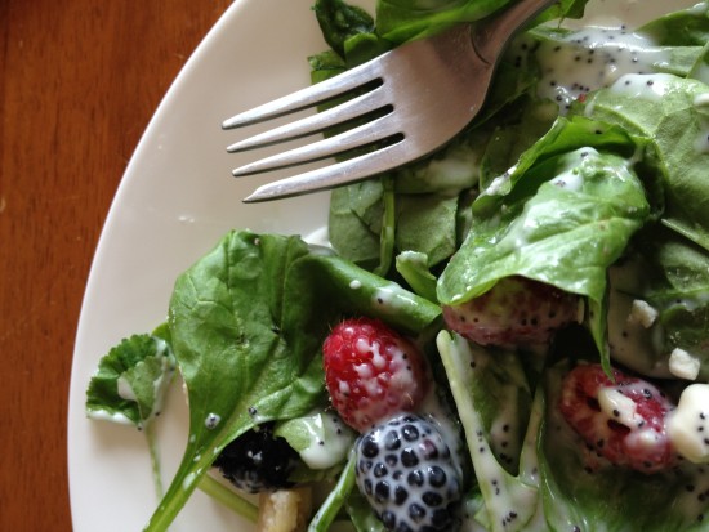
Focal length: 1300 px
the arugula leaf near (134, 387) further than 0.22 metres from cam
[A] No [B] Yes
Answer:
B
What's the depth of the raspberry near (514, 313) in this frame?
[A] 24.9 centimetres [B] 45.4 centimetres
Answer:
A
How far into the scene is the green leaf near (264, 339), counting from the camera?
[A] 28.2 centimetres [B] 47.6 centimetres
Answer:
A
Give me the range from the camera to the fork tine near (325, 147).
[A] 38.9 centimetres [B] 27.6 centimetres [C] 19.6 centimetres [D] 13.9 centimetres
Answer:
B
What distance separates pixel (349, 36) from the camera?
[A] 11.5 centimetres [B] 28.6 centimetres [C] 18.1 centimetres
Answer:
B
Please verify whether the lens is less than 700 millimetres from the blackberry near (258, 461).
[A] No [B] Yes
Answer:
B
